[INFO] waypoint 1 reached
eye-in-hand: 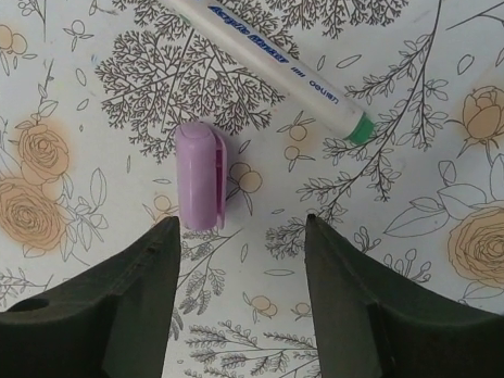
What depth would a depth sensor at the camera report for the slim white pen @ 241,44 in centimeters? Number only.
14.7
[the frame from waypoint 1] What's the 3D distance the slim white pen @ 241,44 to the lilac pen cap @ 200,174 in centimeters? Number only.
5.1
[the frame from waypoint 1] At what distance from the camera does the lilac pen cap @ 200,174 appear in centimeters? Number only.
16.4
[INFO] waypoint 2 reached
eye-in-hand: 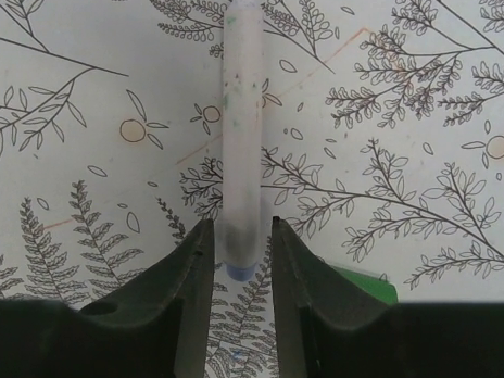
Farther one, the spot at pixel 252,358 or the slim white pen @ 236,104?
spot at pixel 252,358
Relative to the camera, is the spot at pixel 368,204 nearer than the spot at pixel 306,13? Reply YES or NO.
NO.
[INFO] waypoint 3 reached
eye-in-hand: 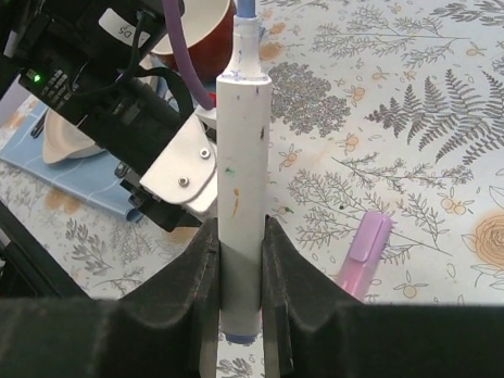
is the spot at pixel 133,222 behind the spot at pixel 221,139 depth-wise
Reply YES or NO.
YES.
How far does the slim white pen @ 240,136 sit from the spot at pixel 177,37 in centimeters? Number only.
11.5
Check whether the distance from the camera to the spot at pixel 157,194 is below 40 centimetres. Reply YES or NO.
YES.
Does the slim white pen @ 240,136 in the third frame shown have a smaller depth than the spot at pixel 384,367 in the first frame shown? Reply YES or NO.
NO.
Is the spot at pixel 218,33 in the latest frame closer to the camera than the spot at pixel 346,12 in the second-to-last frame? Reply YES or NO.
NO.
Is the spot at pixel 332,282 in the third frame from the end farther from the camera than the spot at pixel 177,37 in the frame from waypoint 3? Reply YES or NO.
NO.
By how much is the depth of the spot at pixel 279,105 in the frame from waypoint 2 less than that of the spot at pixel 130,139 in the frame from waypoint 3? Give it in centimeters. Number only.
14.7
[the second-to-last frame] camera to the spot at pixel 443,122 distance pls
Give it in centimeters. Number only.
15.6
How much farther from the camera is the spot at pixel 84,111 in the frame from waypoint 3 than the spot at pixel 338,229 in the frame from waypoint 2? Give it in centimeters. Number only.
11.9
